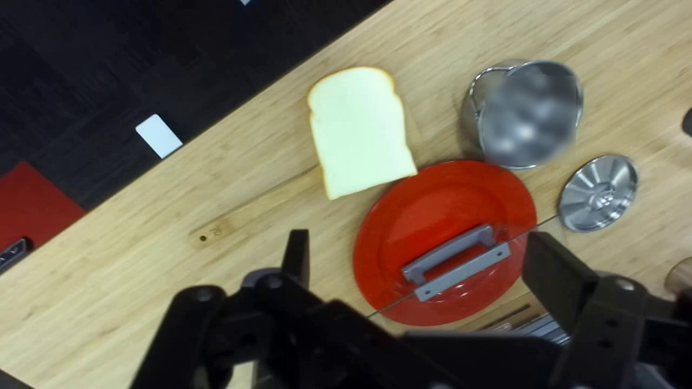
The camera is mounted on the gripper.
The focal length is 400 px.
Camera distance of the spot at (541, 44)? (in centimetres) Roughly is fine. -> About 46 cm
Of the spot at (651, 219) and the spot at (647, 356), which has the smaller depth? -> The spot at (647, 356)
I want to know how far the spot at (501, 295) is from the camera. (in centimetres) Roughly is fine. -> About 62 cm
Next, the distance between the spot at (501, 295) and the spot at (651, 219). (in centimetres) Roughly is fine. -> About 26 cm
